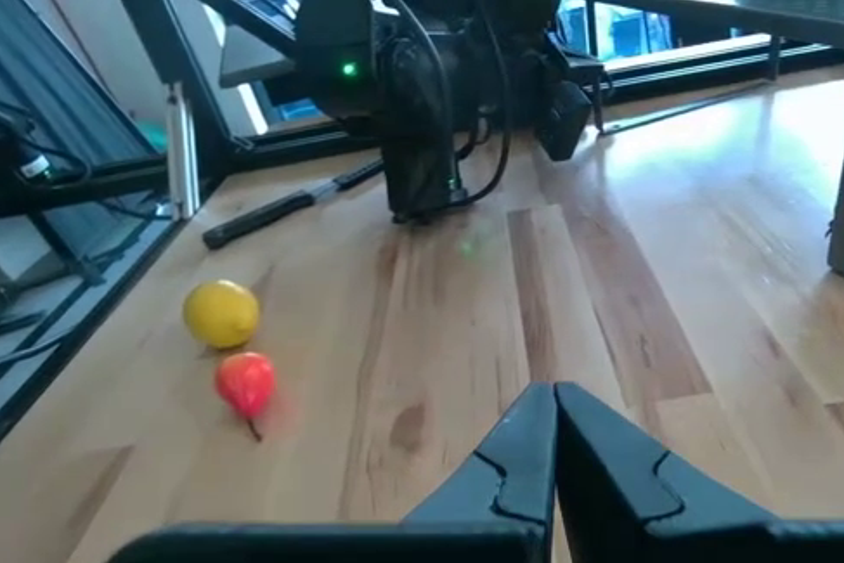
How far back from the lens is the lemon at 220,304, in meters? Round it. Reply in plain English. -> From where the picture was taken, the lemon at 220,304 is about 0.35 m away.
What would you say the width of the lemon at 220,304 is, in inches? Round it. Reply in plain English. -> Width-wise, the lemon at 220,304 comes in at 2 in.
